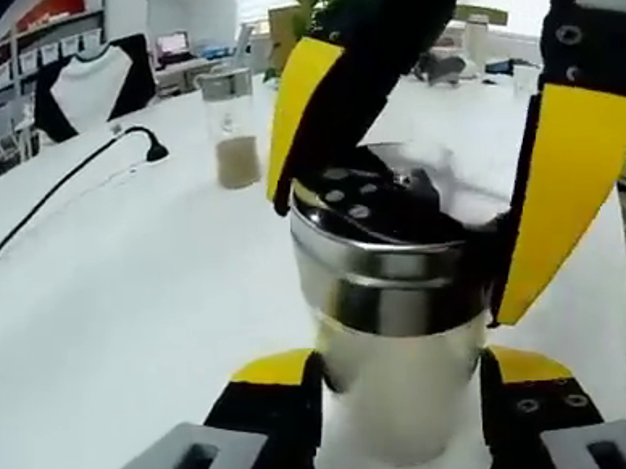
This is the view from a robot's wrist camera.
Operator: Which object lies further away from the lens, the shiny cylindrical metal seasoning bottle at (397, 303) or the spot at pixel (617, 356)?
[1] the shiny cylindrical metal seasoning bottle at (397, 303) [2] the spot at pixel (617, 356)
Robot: [2]
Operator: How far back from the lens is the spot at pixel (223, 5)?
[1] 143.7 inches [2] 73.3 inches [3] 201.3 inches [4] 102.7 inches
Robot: [1]
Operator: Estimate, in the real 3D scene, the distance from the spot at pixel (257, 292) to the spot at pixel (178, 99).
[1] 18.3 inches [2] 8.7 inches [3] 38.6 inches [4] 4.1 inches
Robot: [3]
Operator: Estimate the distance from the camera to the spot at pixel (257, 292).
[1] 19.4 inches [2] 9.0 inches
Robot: [2]
